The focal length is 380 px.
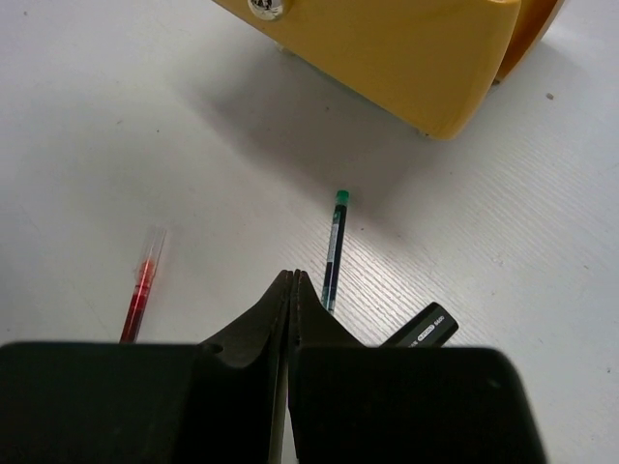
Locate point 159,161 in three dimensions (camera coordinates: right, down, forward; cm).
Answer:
(-12.9, -6.5, 32.4)

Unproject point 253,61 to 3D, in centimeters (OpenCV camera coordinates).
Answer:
(-5.3, -16.5, 35.3)

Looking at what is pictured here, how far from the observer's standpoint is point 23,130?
1.142 feet

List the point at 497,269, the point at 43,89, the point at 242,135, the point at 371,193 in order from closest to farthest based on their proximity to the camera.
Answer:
the point at 497,269 → the point at 371,193 → the point at 242,135 → the point at 43,89

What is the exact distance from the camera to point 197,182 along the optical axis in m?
0.313

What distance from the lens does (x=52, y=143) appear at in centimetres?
34.0

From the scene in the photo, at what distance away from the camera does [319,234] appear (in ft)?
0.945

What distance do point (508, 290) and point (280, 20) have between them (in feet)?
0.741

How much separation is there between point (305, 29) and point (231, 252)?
0.531 ft

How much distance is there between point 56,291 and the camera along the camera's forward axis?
0.951ft

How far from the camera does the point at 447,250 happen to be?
0.276 m

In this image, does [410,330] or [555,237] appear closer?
[410,330]

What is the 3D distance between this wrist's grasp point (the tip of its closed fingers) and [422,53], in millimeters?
111

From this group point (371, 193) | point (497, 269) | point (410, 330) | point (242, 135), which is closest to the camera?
point (410, 330)

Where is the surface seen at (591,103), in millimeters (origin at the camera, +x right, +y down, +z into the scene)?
(232, -110, 308)

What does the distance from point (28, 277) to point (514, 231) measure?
375mm

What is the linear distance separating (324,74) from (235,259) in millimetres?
186

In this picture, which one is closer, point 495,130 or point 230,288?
point 230,288

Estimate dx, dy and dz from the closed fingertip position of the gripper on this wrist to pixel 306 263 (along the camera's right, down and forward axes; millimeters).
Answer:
(4, 2, 132)

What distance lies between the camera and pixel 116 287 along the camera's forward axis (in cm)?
28.7

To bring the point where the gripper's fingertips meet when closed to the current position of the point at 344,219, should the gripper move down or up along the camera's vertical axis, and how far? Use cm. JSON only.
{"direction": "up", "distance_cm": 3.0}

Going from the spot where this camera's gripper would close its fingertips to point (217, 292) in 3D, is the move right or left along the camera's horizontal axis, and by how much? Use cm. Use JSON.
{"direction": "left", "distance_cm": 6.2}

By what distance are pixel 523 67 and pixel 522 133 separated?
7.0 centimetres

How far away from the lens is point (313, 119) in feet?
1.065

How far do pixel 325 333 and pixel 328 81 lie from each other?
0.301 m

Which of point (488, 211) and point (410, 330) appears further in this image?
point (488, 211)

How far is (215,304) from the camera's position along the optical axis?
0.276 m
